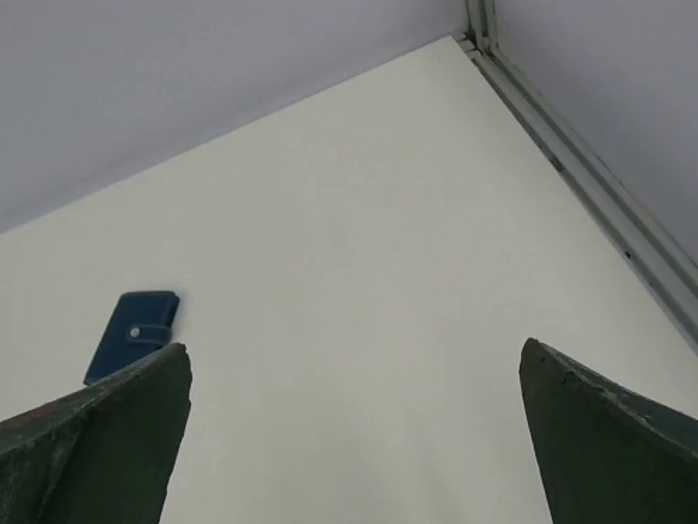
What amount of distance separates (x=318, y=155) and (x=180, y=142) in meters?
0.222

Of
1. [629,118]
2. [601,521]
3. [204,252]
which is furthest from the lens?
[204,252]

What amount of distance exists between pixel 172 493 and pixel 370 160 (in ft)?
1.304

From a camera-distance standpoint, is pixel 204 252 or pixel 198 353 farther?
pixel 204 252

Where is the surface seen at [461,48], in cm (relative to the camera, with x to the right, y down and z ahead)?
(14.9, -28.3, 73.0)

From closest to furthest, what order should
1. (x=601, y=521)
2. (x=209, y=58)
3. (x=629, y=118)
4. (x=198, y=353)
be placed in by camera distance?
(x=601, y=521)
(x=629, y=118)
(x=198, y=353)
(x=209, y=58)

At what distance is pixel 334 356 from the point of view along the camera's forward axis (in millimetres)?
498

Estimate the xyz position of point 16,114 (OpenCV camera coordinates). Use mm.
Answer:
(-403, -179, 682)

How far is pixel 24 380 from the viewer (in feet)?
1.963

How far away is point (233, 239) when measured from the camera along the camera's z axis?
628mm

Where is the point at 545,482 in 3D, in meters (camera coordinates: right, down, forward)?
(0.047, 0.052, 0.127)

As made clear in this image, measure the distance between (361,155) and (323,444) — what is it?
1.111 feet

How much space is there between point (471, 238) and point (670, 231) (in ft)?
0.578

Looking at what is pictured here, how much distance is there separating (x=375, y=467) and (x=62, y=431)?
373 millimetres

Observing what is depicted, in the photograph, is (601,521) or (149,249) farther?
(149,249)

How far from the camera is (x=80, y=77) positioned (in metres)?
0.672

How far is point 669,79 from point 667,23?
0.141 ft

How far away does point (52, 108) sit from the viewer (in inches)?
27.16

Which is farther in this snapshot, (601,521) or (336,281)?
(336,281)

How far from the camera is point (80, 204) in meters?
0.760

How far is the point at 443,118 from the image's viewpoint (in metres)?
0.642

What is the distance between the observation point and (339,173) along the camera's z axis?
63.9 centimetres

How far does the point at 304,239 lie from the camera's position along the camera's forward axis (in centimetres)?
59.5
